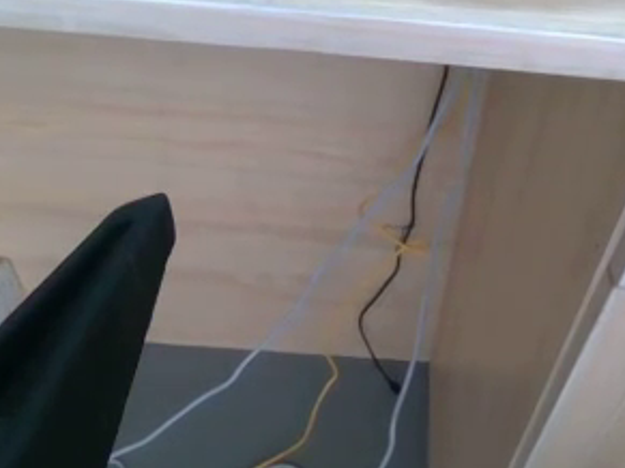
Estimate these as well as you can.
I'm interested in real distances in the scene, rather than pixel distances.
Pixel <9, 220> and pixel <52, 174> sit about 5.2 inches from each other.
The estimated distance from pixel <383, 454> to pixel <578, 181> is 32.7 inches.
Checking pixel <9, 220> against pixel <230, 149>, the farther from the camera turns out to be pixel <9, 220>.
The distance from pixel <271, 211> to pixel <48, 196> is 12.8 inches.
Pixel <383, 454> sits 45.4 inches from the camera.
Between pixel <271, 211> and pixel <578, 181>, the one lying at greater depth is pixel <271, 211>.
